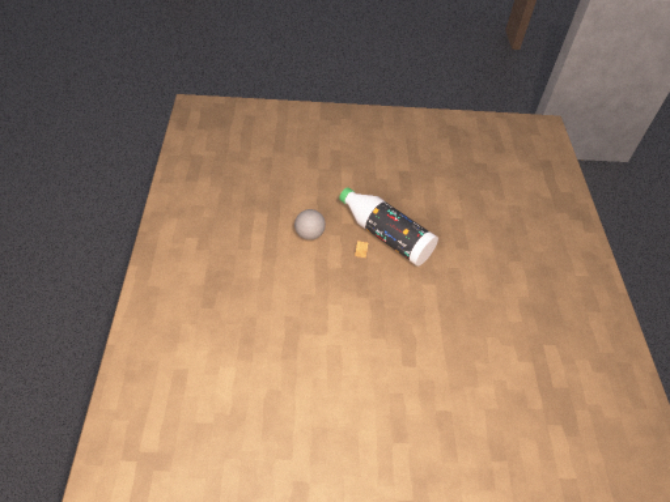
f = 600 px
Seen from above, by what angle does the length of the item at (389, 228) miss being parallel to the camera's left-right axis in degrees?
~43°

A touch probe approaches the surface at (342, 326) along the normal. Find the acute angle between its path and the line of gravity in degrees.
~0°

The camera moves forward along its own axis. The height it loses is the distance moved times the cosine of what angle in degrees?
~40°

